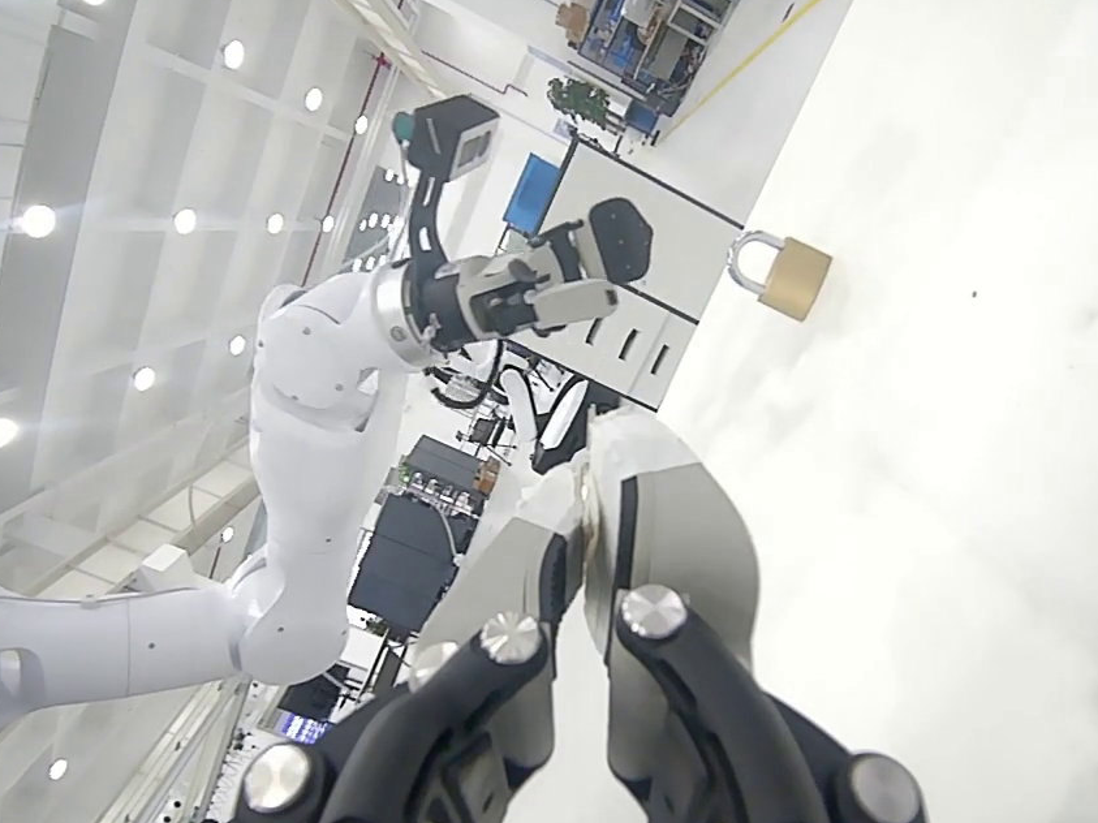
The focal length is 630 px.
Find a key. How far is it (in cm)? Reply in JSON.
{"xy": [589, 500], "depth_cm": 11.3}
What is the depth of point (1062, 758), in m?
0.15
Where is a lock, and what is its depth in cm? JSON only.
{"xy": [786, 278], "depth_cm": 39.9}
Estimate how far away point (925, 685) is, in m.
0.20
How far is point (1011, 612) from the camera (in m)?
0.18
